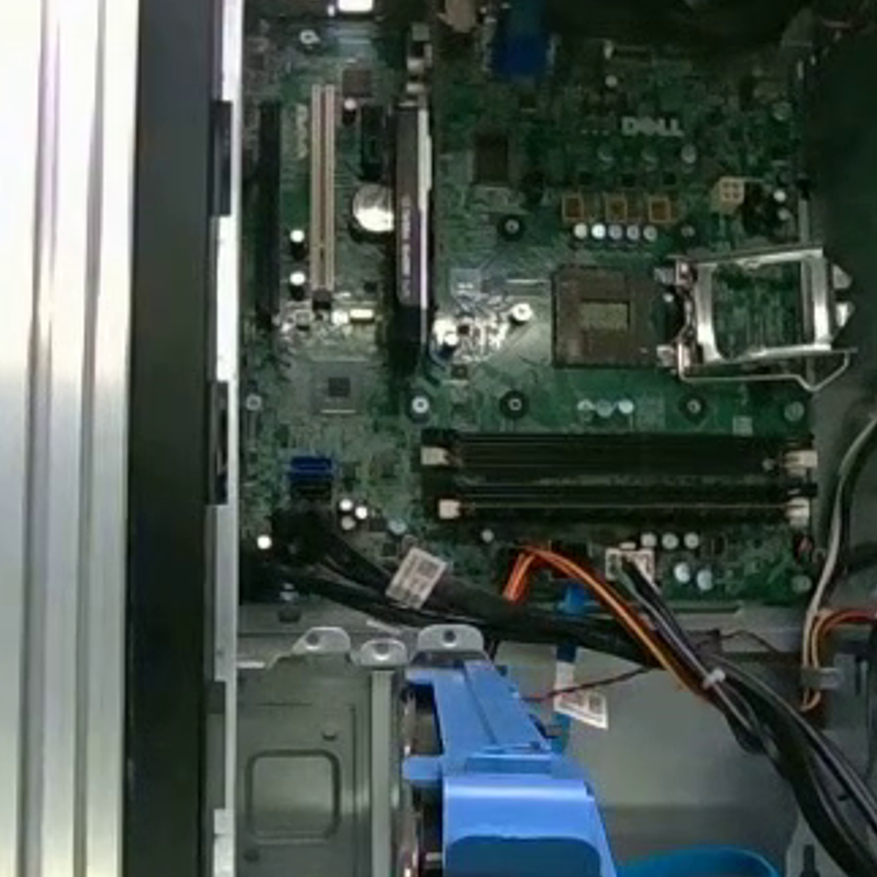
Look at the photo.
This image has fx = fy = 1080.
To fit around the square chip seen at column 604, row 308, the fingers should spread 4.4cm.
